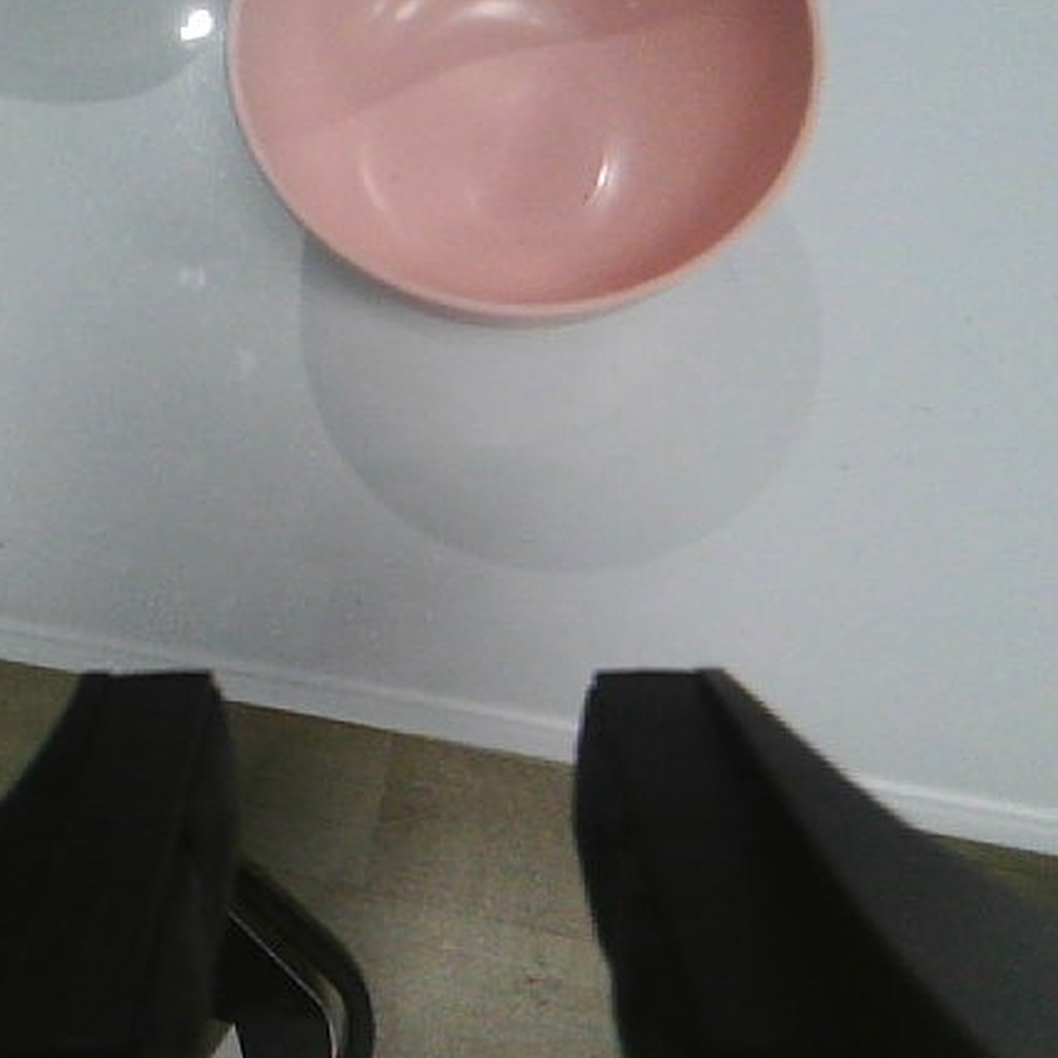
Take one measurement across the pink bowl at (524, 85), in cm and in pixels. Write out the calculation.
Actual size ≈ 13.1 cm
Opposite edges: (234, 94), (813, 94)
Size in the image = 813 − 234 = 579 px
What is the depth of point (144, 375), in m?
0.318
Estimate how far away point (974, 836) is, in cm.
28.9
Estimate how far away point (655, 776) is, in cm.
9.3
